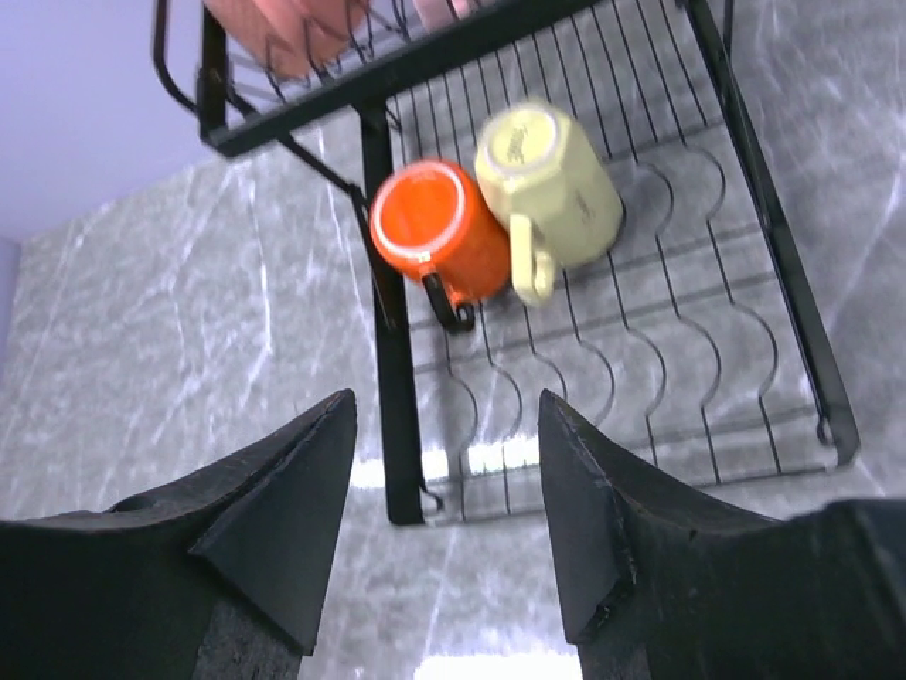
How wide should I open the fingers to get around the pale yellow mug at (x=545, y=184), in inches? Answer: 2.9 in
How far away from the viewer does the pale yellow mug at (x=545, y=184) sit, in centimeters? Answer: 33.1 cm
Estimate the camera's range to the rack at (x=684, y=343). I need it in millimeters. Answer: 398 mm
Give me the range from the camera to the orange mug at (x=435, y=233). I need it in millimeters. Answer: 375 mm
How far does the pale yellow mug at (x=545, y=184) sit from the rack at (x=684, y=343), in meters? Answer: 0.160 m
